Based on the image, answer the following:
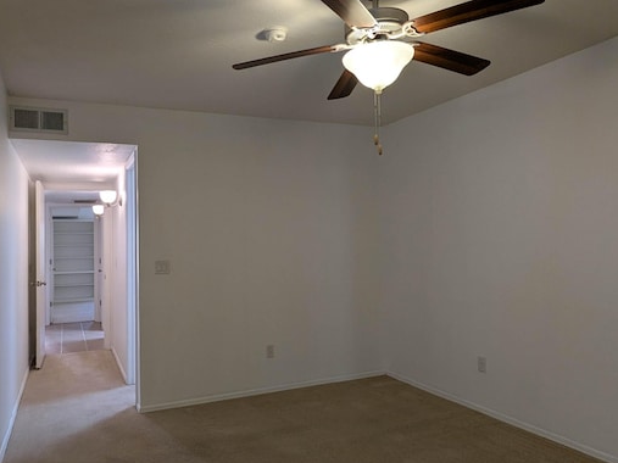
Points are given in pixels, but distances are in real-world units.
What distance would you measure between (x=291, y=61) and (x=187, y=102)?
127cm

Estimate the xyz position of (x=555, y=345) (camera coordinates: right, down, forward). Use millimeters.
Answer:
(1624, 751, 3270)

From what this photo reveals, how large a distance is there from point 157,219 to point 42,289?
8.84 feet

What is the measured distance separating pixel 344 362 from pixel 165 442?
1.94 m

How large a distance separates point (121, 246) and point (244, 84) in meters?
2.78

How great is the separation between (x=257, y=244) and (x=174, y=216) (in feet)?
2.56

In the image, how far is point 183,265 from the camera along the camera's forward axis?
4.24 meters

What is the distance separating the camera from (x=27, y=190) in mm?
5519

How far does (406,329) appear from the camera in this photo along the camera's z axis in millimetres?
4689

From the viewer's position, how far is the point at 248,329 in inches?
175

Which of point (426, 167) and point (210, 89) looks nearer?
point (210, 89)

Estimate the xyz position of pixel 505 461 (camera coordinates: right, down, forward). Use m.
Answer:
(1.19, 1.39, 3.02)

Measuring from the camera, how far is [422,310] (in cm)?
449

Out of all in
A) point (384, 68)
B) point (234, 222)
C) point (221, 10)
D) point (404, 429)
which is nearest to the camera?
point (384, 68)

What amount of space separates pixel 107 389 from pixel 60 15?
3.49 m

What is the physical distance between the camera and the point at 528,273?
137 inches

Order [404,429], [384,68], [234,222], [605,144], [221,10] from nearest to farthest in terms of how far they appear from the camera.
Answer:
1. [384,68]
2. [221,10]
3. [605,144]
4. [404,429]
5. [234,222]

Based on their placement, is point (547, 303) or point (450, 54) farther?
point (547, 303)

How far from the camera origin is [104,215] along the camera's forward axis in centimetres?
739

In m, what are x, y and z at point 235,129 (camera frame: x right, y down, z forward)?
(-0.66, -0.92, 4.43)

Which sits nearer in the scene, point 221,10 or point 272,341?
point 221,10

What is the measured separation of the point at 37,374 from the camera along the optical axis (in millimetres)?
5255

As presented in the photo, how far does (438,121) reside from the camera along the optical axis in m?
4.27
